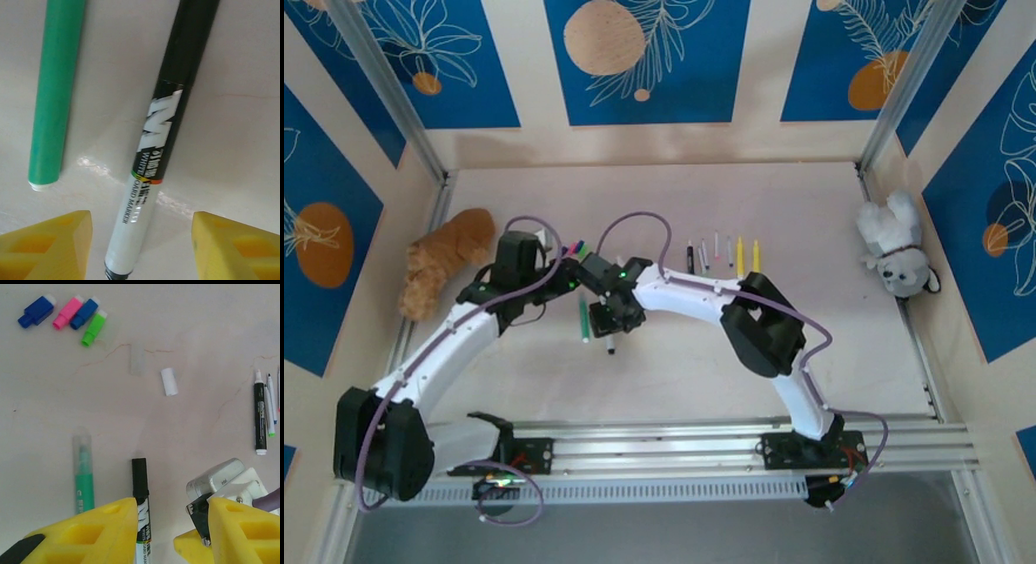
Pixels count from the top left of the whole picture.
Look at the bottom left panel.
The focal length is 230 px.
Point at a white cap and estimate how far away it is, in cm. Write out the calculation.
Pixel: (169, 381)
Endpoints: (166, 368), (172, 395)
Size in pixels = √((172 − 166)² + (395 − 368)²) = 28 px
Actual size ≈ 3.3 cm
Depth = focal length × actual size ÷ size in pixels = 230 × 3.3 ÷ 28 = 27.1 cm
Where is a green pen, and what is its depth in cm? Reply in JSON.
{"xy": [84, 485], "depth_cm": 20.3}
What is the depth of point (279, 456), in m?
0.378
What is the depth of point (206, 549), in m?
0.197
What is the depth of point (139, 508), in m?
0.224
